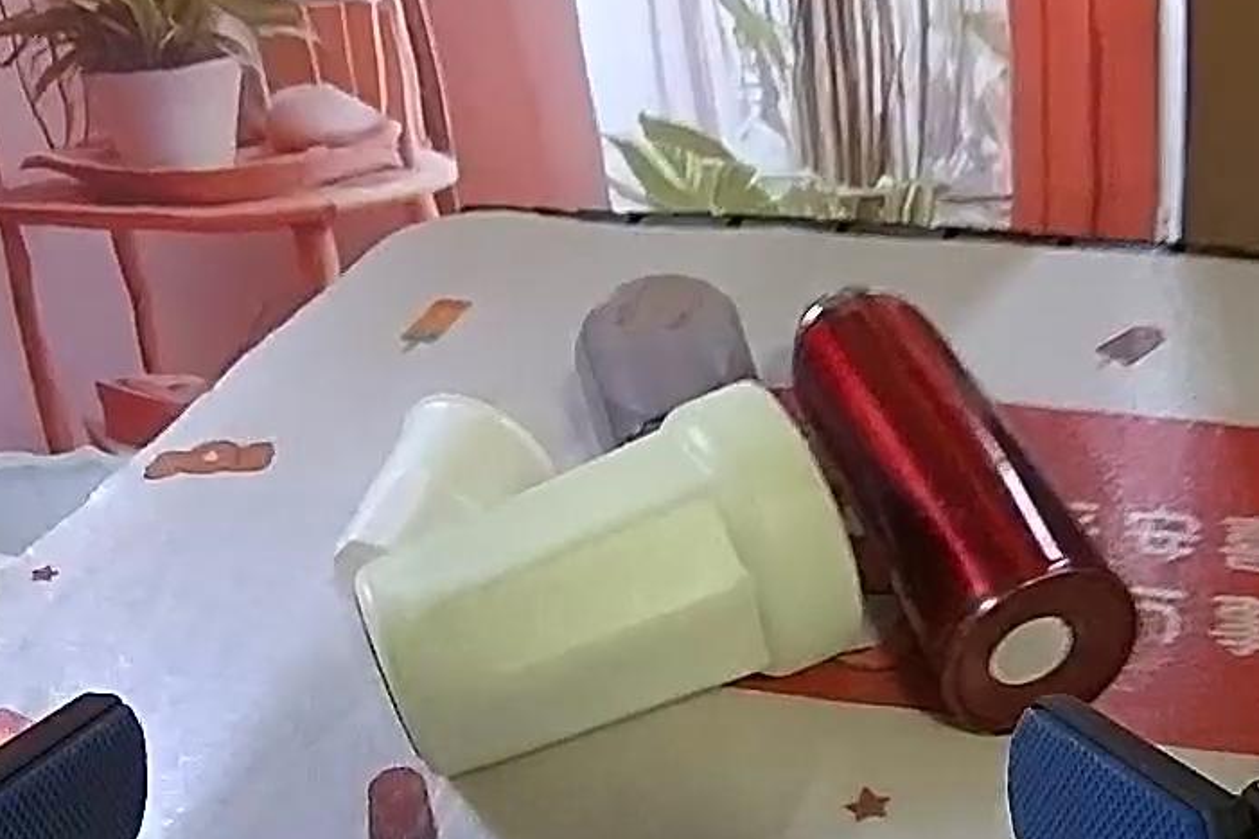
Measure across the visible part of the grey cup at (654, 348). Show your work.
Real size ≈ 7.1 cm
Opposite edges: (578, 385), (736, 310)
Size in the image = √((736 − 578)² + (385 − 310)²) = 175 px
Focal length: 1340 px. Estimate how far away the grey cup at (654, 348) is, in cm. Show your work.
Depth = focal length × real size ÷ size in the image = 1340 × 7.1 ÷ 175 = 54.4 cm
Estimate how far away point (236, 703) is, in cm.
45.5
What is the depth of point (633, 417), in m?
0.507
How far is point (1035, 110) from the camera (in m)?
0.835
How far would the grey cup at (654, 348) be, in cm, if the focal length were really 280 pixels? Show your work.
Depth = focal length × real size ÷ size in the image = 280 × 7.1 ÷ 175 = 11.4 cm
